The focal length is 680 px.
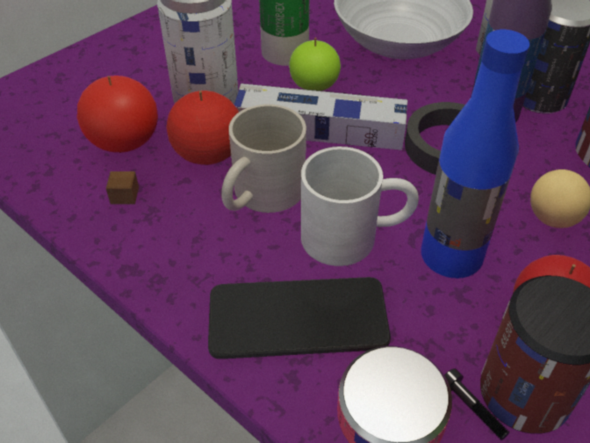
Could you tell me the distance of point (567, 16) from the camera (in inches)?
27.41

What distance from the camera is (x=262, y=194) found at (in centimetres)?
65.5

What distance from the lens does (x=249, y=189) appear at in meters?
0.656

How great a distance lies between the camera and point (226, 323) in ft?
1.884

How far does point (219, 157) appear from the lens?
0.691 m

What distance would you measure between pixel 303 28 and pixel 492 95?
386 millimetres

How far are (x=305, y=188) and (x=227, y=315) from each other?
0.127 metres

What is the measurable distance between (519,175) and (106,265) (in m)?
0.428

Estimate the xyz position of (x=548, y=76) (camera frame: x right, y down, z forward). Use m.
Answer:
(0.282, -0.161, 0.740)

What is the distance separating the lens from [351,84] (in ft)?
2.680

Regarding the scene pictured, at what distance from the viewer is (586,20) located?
0.692 meters

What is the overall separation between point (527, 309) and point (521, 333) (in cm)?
1.9

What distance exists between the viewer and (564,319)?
0.453 metres

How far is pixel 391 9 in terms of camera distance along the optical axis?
91.1 centimetres

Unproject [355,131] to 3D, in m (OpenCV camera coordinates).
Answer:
(0.065, -0.097, 0.726)

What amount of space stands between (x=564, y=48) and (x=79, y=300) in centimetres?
93.5

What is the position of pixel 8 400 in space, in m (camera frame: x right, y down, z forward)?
(-0.650, 0.406, 1.575)
